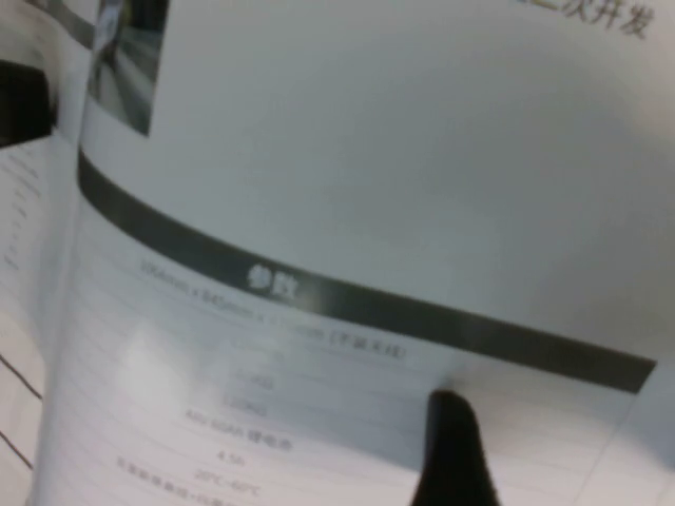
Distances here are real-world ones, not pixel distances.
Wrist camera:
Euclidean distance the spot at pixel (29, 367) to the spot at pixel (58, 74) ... 4.9 inches
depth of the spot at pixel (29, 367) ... 10.7 inches
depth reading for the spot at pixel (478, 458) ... 3.6 inches
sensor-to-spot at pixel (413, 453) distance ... 5.1 inches
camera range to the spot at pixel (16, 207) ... 10.1 inches
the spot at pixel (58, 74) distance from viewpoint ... 8.7 inches
